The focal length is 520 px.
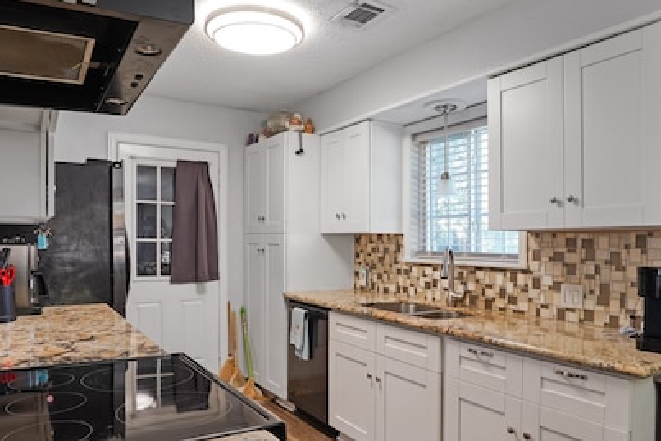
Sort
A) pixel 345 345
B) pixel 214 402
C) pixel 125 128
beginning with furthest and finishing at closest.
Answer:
pixel 125 128 → pixel 345 345 → pixel 214 402

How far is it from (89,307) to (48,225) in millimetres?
695

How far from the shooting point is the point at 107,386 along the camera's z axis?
1.35 meters

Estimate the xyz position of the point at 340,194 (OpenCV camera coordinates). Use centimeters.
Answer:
(8, -19, 389)

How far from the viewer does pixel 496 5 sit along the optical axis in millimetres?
2622

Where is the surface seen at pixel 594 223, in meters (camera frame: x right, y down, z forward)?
(1.10, 0.02, 2.16)

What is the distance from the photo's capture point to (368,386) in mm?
2995

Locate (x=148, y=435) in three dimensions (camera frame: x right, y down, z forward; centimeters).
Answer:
(-36, 42, 101)

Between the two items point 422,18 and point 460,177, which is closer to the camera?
point 422,18

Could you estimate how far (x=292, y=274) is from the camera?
13.0 feet

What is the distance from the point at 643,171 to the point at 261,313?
302 centimetres

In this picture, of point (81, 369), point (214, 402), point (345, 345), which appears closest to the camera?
point (214, 402)

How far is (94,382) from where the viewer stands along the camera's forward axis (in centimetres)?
138

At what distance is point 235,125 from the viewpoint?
4713 millimetres

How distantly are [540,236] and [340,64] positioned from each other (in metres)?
1.70

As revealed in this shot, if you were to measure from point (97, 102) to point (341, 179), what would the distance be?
2.57m

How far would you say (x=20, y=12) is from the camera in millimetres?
931

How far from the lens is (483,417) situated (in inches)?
88.2

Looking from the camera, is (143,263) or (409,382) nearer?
(409,382)

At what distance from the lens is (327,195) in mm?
4035

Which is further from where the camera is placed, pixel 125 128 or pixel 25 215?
pixel 125 128

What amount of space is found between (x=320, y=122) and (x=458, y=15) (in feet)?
5.33

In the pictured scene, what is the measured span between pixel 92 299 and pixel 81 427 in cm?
259
